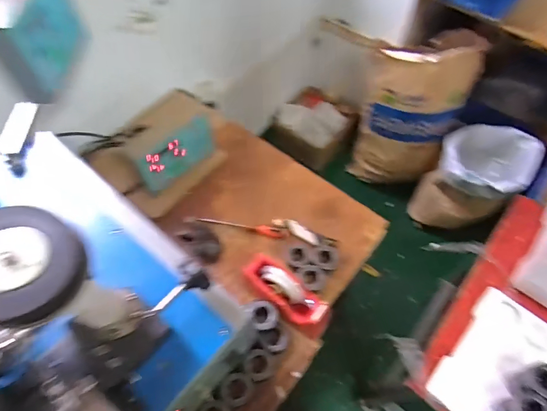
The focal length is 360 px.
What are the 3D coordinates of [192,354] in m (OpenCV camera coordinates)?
(-0.133, 0.246, 0.594)

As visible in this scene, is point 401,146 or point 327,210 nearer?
point 327,210

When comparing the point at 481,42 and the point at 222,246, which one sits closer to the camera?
the point at 222,246

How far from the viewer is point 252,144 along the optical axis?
980mm

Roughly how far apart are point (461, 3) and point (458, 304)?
40.13 inches

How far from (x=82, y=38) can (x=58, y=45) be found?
5.90 inches

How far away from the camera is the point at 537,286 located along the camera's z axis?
0.80 m

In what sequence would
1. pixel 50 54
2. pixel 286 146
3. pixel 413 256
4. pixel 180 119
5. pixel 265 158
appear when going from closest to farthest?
1. pixel 50 54
2. pixel 265 158
3. pixel 180 119
4. pixel 413 256
5. pixel 286 146

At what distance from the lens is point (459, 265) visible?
135.4 cm

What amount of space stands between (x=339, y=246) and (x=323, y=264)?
101mm

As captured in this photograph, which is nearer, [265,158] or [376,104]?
[265,158]

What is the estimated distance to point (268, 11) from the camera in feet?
4.73

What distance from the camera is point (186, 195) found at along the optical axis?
37.82 inches

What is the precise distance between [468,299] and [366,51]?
39.17 inches

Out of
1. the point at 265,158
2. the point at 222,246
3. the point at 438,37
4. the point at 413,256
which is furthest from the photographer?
the point at 413,256

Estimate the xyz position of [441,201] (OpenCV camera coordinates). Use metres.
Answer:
(0.682, -0.015, 1.462)

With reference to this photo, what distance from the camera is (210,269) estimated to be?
0.88m

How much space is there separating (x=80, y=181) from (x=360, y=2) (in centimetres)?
119.0

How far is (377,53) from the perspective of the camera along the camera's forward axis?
4.427 feet

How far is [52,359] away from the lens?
513 millimetres

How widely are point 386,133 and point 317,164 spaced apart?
0.36m

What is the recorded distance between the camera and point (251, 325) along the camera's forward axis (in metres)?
0.72

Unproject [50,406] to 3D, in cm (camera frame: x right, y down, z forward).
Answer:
(-27.2, 24.6, 44.0)
